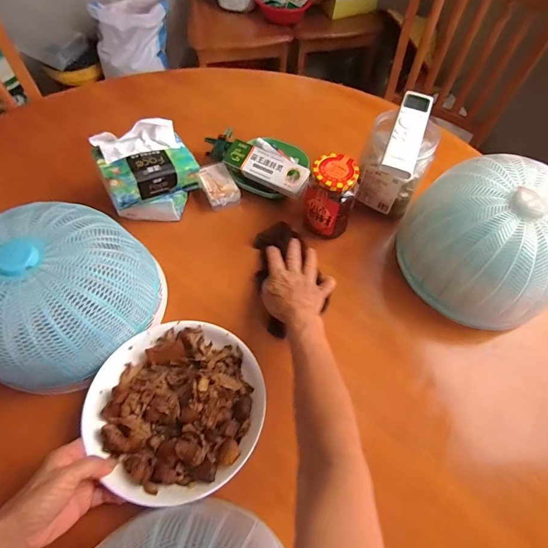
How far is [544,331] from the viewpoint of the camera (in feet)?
1.63

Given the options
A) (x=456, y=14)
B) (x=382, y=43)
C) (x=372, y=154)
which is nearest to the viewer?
(x=372, y=154)

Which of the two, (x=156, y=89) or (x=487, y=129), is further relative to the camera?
(x=487, y=129)

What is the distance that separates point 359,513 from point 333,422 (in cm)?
7.0

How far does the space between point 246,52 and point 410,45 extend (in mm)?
660

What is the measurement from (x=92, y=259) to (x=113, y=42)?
148.7cm

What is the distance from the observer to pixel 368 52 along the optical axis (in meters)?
1.69

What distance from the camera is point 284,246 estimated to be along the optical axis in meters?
0.55

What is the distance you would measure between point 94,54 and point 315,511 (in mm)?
2026

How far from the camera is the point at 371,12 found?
1584mm

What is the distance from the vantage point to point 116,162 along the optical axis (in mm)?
535

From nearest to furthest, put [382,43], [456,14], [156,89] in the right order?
[156,89] → [456,14] → [382,43]

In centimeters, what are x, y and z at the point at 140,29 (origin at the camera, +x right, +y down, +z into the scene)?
(-52.5, -96.8, 149.2)

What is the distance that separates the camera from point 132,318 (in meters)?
0.47

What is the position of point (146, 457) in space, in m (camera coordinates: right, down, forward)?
(-0.142, 0.207, 0.400)

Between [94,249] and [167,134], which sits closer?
[94,249]

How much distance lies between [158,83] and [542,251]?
76.6cm

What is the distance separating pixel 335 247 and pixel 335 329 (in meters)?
0.13

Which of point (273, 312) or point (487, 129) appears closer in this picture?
point (273, 312)

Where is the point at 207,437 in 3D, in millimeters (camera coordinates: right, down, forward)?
(-74, 187, 402)

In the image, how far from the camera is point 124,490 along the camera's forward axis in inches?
14.85

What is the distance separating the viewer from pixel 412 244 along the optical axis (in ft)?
1.67

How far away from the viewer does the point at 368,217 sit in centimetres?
59.7
